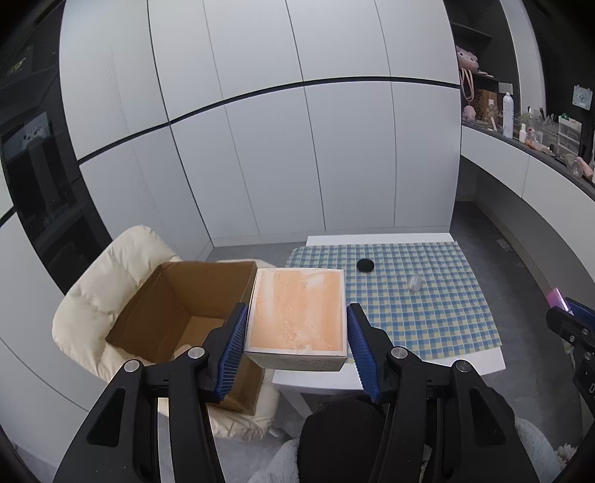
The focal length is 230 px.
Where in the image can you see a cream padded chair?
(97, 297)

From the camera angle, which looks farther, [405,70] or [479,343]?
[405,70]

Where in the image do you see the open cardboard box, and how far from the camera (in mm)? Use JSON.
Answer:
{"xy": [179, 308], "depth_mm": 628}

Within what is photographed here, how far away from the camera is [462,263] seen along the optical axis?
2.010 feet

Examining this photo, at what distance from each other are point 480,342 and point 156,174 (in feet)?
5.517

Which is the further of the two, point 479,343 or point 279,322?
point 479,343

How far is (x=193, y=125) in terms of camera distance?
1231mm

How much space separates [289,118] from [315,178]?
1.337ft

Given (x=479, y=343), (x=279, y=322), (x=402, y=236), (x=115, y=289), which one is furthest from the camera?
(x=402, y=236)

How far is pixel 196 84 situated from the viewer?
3.468 feet

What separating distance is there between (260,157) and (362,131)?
2.086ft

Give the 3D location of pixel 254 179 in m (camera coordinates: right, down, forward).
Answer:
(-0.266, -0.463, 1.429)

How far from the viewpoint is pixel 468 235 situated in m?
1.415

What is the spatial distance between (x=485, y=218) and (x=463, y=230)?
1.351 feet

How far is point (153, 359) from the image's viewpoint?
492mm

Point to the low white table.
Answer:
(483, 366)

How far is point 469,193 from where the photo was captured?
1780 millimetres

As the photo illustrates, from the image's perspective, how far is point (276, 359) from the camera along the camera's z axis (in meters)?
0.104

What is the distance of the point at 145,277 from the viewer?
0.636 m

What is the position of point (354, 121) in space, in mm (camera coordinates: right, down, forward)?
(333, -727, 1121)

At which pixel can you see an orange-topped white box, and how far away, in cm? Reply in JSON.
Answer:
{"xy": [298, 312], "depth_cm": 10.7}
